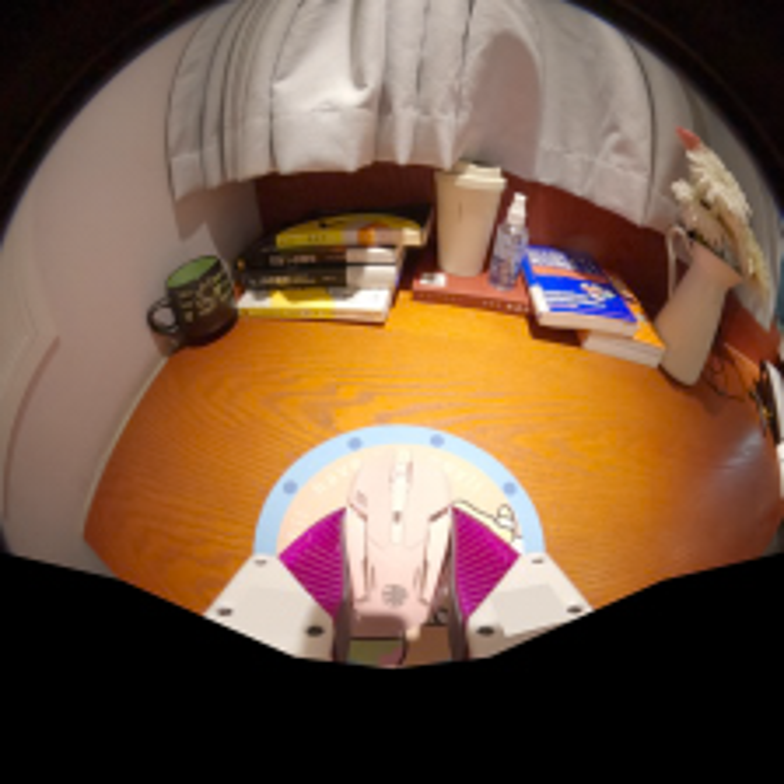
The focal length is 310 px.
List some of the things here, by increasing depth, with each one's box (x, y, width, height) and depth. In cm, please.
- round blue mouse pad: [256, 427, 290, 129], 23.4 cm
- white tumbler: [434, 161, 74, 115], 30.0 cm
- book: [578, 273, 87, 95], 30.3 cm
- black mug: [147, 256, 91, 94], 30.4 cm
- clear spray bottle: [490, 192, 38, 98], 31.9 cm
- book: [522, 245, 115, 91], 34.2 cm
- book: [270, 203, 164, 45], 36.0 cm
- book: [238, 287, 158, 35], 36.6 cm
- book: [234, 238, 165, 32], 37.4 cm
- book: [413, 256, 119, 59], 39.1 cm

